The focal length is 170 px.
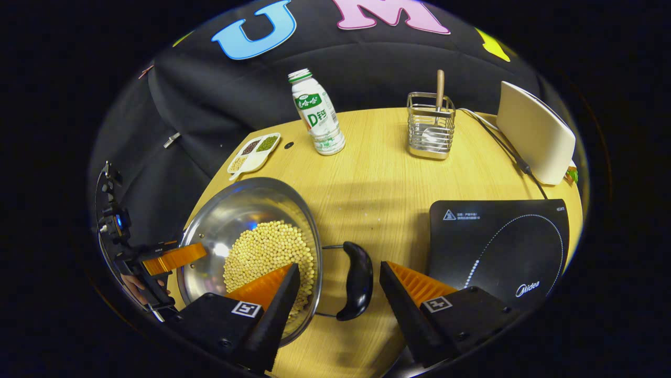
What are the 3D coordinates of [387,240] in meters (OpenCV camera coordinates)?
(0.066, 0.070, 0.204)

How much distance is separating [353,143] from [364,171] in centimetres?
10.2

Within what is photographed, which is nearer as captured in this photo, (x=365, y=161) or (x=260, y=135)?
(x=365, y=161)

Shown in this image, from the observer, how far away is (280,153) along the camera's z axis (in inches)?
16.50

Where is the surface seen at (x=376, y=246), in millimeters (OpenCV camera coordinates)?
(51, 78, 203)

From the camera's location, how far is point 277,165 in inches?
15.18

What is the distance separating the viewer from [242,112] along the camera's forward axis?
52.6 centimetres

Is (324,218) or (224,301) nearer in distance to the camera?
(224,301)

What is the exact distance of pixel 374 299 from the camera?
0.155 metres

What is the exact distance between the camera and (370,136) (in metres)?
0.350

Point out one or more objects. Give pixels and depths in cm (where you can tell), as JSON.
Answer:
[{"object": "bottle", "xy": [317, 113], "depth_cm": 26.0}, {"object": "black induction cooktop", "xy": [503, 247]}, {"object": "beans", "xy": [262, 252]}]

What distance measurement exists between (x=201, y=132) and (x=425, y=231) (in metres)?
0.910

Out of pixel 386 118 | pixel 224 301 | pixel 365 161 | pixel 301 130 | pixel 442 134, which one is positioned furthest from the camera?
pixel 301 130

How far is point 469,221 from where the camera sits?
13.3cm

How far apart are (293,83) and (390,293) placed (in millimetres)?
341

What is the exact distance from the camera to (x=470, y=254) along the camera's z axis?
11.3 cm

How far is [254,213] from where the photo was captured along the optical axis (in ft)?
0.865

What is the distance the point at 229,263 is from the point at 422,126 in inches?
18.61
